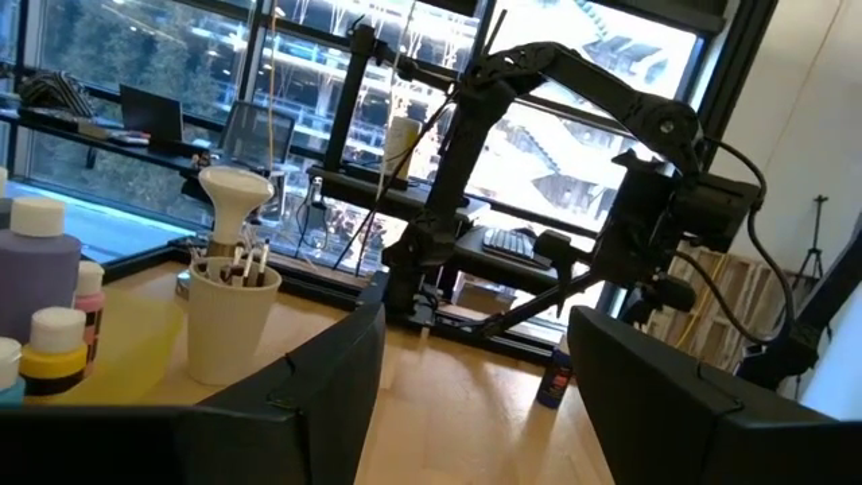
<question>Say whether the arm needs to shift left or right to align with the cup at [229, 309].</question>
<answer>Left.</answer>
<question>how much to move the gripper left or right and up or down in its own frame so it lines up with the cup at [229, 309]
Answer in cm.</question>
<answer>Left 19.8cm and down 13.3cm.</answer>
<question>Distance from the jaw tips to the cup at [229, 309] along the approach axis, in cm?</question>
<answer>Roughly 25.5cm.</answer>
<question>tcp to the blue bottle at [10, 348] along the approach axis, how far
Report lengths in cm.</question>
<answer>Roughly 11.0cm.</answer>
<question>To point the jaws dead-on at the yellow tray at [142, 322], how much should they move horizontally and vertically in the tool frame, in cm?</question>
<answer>Left 27.9cm and down 14.5cm.</answer>
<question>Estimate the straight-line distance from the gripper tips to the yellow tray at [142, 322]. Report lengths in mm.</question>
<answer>Roughly 401mm.</answer>
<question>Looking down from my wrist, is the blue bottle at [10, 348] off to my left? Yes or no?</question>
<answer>Yes.</answer>
